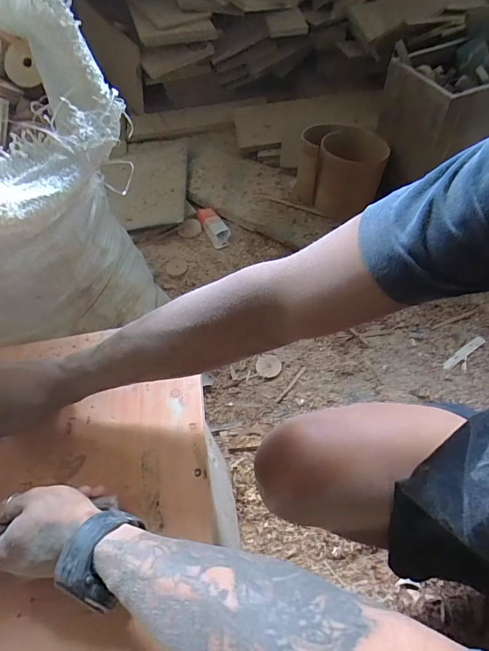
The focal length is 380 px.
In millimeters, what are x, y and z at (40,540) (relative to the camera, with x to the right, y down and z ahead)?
(-164, 173, 306)

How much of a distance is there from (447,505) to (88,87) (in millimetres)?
445

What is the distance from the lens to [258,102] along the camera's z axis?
4.099 feet

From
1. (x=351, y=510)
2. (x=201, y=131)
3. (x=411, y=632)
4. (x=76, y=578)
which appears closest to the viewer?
(x=411, y=632)

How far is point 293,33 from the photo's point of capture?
3.825 feet

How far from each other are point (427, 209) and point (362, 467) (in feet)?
0.76

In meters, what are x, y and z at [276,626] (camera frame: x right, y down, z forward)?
(0.017, 0.156, 0.196)

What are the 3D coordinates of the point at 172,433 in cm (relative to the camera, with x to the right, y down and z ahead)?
(-8.0, 12.0, 42.2)

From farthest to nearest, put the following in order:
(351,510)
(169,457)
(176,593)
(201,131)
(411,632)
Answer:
(201,131)
(169,457)
(351,510)
(176,593)
(411,632)

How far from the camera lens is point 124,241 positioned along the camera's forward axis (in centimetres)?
78.6

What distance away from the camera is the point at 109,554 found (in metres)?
0.27

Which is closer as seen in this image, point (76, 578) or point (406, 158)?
point (76, 578)

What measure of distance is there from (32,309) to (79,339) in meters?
0.17

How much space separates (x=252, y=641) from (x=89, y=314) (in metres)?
0.65

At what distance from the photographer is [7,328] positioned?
2.036ft

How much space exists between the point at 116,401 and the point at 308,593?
0.31m

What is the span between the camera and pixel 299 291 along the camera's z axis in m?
0.28

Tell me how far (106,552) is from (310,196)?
2.980 ft

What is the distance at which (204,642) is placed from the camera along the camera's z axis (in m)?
0.20

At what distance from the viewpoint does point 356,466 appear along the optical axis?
34.6 cm

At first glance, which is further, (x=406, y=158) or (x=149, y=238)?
(x=149, y=238)

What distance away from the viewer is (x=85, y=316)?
73.0 centimetres
